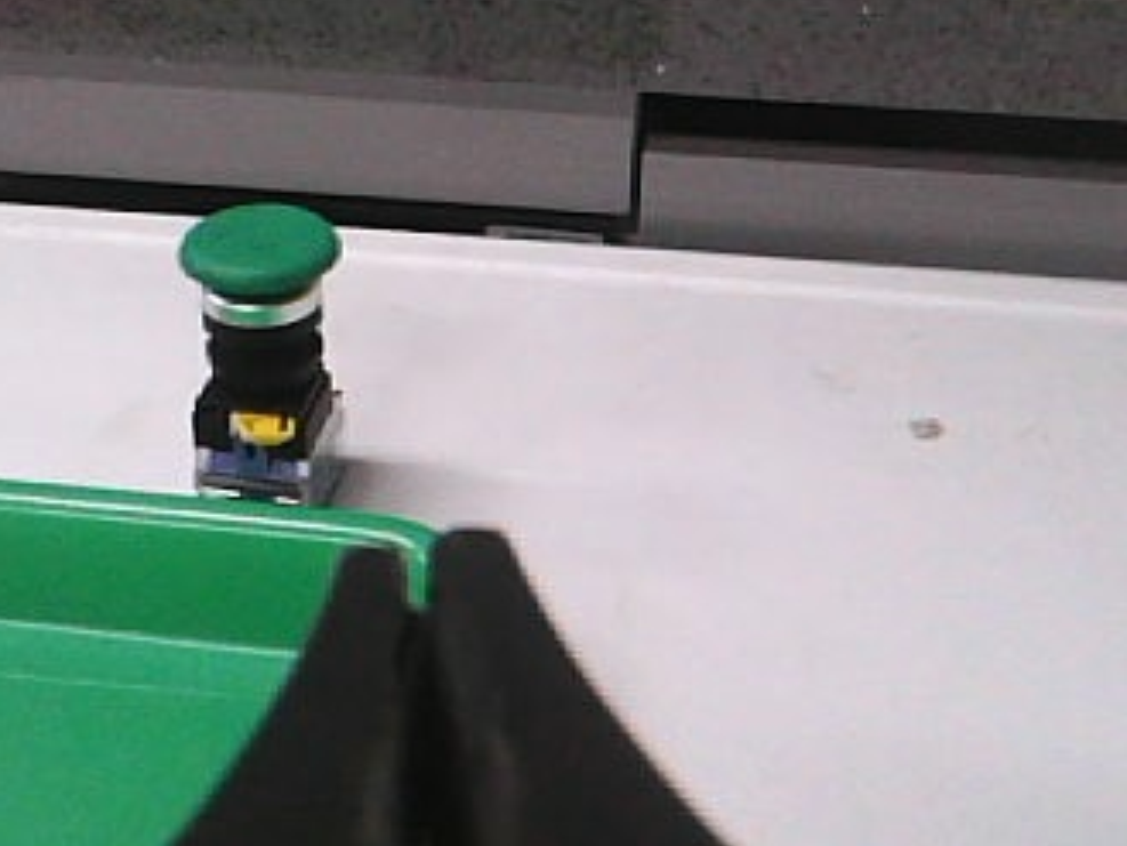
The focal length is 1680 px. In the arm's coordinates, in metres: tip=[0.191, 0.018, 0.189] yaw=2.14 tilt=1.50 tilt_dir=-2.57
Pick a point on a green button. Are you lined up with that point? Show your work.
Green button: at (255, 255)
Going straight down, the gripper lands: below the picture
Offset right in the picture ≈ -0.040 m
Offset up in the picture ≈ 0.260 m
Picture right, in the arm's axes = (cos(yaw), sin(yaw)) = (cos(2.14), sin(2.14)) = (-0.539, 0.842)
Picture up, in the arm's axes = (-sin(yaw), cos(yaw)) = (-0.842, -0.539)
Move = offset right · picture right + offset up · picture up = -0.040 · (-0.539, 0.842) + 0.260 · (-0.842, -0.539) = (-0.197, -0.174) m
New position = tip + move = (0.191, 0.018) + (-0.197, -0.174) = (-0.006, -0.156) m
Length of the move = √((-0.197)² + (-0.174)²) = 0.263 m
Lined up (within 0.02 m)? 0.263 ≥ 0.02, so no
